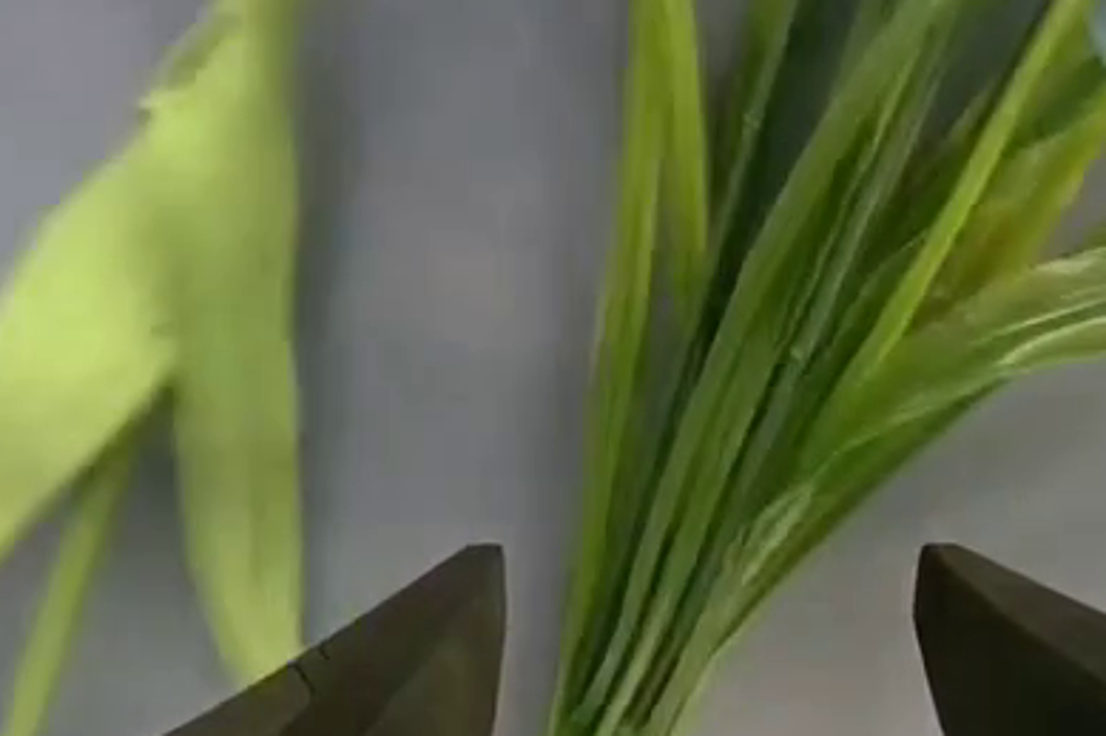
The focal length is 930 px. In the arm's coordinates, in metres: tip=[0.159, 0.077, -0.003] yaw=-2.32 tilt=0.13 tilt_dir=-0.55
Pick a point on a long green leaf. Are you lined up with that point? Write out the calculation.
Long green leaf: at (109, 413)
Spot straight below the gripper: (733, 577)
Gap right in the picture ≈ -0.076 m
Gap up in the picture ≈ 0.019 m
Picture right, in the arm's axes = (cos(yaw), sin(yaw)) = (cos(-2.32), sin(-2.32)) = (-0.681, -0.732)
Picture up, in the arm's axes = (-sin(yaw), cos(yaw)) = (0.732, -0.681)
Move = gap right × picture right + gap up × picture up = -0.076 × (-0.681, -0.732) + 0.019 × (0.732, -0.681) = (0.066, 0.043) m
New position = tip + move = (0.159, 0.077) + (0.066, 0.043) = (0.225, 0.120) m
Distance to move = √(0.066² + 0.043²) = 0.079 m
Lined up (within 0.02 m)? 0.079 ≥ 0.02, so no
